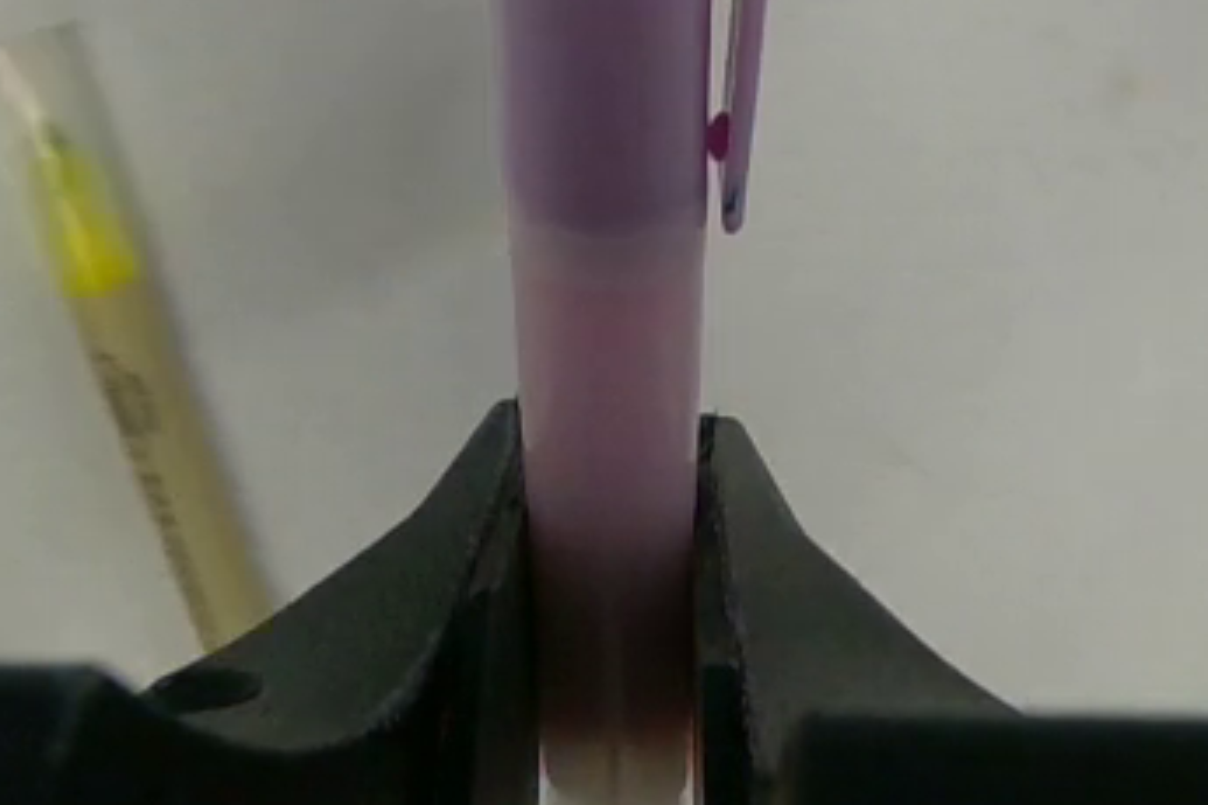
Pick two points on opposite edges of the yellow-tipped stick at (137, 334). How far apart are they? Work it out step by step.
Real size ≈ 1.2 cm
Edges: (89, 351), (168, 324)
Apparent size = √((168 - 89)² + (351 - 324)²) = 83 px
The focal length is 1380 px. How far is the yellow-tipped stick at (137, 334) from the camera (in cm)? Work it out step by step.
Depth = focal length · real size / apparent size = 1380 · 1.2 / 83 = 20.0 cm
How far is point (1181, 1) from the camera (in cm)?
31.5
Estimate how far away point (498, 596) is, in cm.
9.6
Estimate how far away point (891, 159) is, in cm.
28.1
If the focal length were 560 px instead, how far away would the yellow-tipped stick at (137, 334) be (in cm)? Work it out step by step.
Depth = focal length · real size / apparent size = 560 · 1.2 / 83 = 8.1 cm
